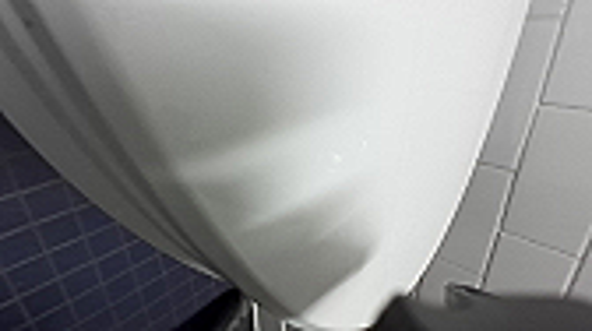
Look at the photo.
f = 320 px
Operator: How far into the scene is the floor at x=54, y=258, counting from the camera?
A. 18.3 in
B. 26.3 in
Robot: A.
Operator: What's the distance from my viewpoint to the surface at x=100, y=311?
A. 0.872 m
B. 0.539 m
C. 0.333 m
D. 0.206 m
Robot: B.
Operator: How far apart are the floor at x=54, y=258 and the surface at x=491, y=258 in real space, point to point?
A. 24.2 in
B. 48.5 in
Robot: A.
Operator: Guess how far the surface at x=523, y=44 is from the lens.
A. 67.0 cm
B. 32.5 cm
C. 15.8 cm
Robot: B.
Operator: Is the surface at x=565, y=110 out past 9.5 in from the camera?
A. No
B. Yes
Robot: B.
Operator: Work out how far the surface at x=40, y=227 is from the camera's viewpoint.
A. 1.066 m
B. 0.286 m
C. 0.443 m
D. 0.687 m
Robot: C.
